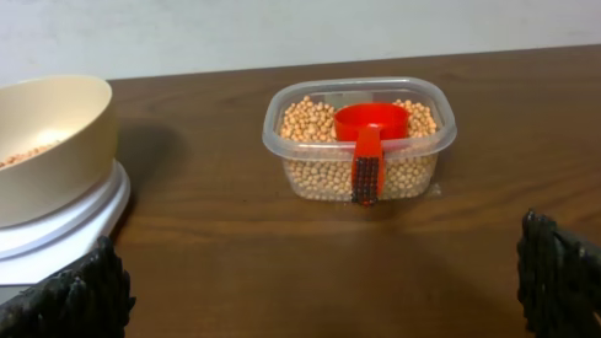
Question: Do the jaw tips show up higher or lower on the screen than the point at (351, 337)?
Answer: higher

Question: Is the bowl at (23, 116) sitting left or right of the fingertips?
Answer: left

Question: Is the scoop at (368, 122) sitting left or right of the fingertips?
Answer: right

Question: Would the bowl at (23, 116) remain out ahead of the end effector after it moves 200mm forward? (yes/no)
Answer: yes

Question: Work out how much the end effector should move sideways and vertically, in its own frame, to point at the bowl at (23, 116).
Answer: left 28.5cm, down 8.3cm

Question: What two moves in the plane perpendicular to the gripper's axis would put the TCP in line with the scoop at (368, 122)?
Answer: right 5.1cm, down 7.3cm

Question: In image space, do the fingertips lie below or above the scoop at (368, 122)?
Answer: below

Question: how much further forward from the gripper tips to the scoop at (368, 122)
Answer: 25.2cm

